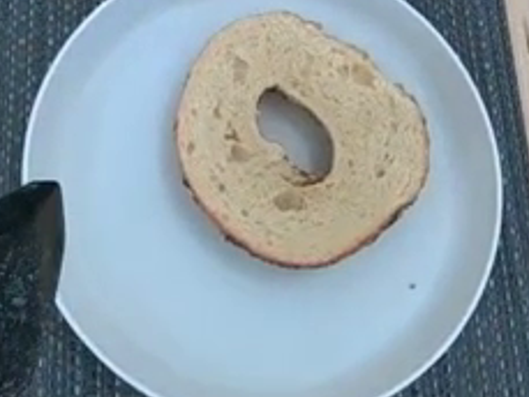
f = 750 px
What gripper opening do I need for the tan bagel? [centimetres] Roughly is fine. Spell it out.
Ten centimetres
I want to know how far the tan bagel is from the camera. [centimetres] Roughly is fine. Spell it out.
Twenty-nine centimetres
